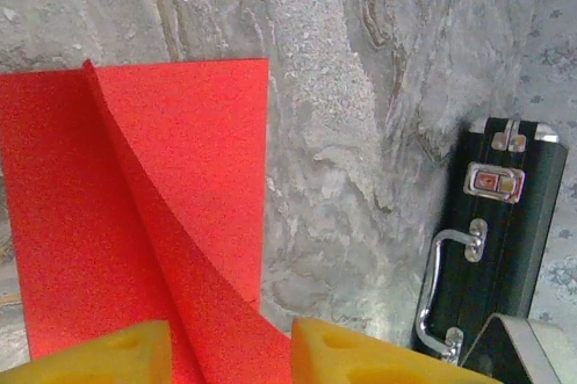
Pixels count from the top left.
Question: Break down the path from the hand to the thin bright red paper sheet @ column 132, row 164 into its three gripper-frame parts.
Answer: left: 2.5 cm / up: 2.3 cm / forward: 3.8 cm

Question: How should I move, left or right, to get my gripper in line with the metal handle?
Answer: right

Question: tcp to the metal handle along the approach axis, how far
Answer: about 21.3 cm

